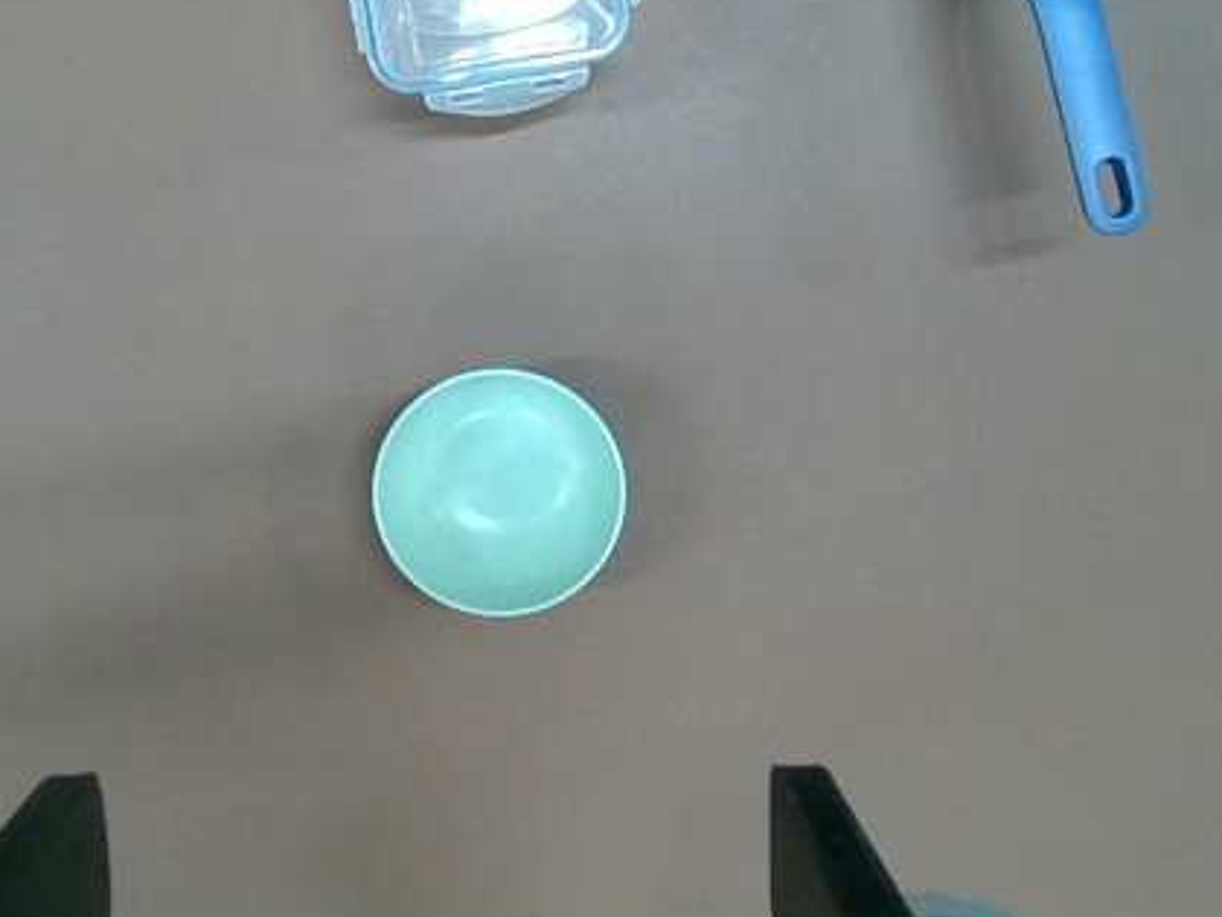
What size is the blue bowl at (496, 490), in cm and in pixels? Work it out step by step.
Physical span ≈ 13.6 cm
Opposite edges: (373, 493), (624, 493)
Span in the image = 624 - 373 = 251 px
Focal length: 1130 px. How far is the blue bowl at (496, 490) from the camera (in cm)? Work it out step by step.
Distance = focal length · physical span / span in the image = 1130 · 13.6 / 251 = 61.2 cm
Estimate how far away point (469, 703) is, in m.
0.656
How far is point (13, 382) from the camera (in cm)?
64.0
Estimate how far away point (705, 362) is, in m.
0.628
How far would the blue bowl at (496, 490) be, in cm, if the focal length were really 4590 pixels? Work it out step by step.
Distance = focal length · physical span / span in the image = 4590 · 13.6 / 251 = 248.7 cm
